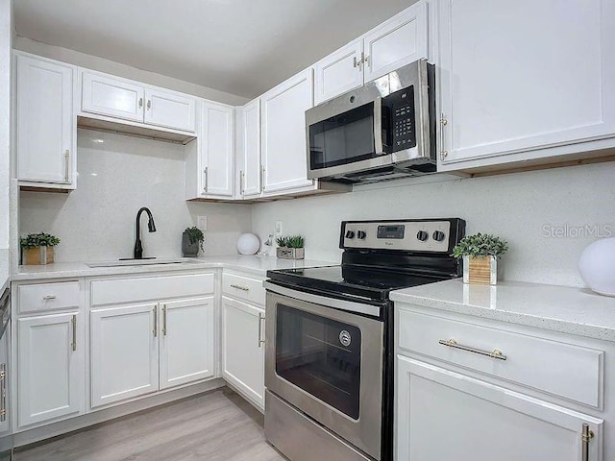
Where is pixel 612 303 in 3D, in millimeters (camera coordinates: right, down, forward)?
(906, 218, 1049)

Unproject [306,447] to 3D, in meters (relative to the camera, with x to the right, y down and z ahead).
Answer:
(-0.01, 0.98, 1.59)

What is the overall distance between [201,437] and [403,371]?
1315 millimetres

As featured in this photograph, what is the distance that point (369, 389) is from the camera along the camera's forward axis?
130cm

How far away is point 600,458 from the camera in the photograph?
0.83 meters

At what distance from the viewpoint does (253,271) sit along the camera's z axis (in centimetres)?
207

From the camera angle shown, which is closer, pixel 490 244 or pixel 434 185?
pixel 490 244

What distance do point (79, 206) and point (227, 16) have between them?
1.61 meters

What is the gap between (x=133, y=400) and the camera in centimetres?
212

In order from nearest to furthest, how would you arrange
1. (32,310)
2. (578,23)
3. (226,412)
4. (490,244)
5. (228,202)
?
1. (578,23)
2. (490,244)
3. (32,310)
4. (226,412)
5. (228,202)

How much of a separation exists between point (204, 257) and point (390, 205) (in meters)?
1.64

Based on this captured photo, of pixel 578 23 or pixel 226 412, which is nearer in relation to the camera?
pixel 578 23

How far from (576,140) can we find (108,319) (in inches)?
91.9

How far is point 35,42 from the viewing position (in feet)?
7.65

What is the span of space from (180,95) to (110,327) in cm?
166

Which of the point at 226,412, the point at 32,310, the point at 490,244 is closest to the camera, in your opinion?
the point at 490,244

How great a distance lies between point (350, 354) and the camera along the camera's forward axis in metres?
1.39

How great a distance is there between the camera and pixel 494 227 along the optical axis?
5.24 feet

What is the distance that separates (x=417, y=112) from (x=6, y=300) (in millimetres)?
1801

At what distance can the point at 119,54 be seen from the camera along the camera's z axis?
250 centimetres

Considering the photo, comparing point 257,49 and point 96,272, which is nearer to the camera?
point 96,272

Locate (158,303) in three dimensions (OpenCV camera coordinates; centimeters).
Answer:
(-93, 45, 219)

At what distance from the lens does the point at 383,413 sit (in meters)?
1.26
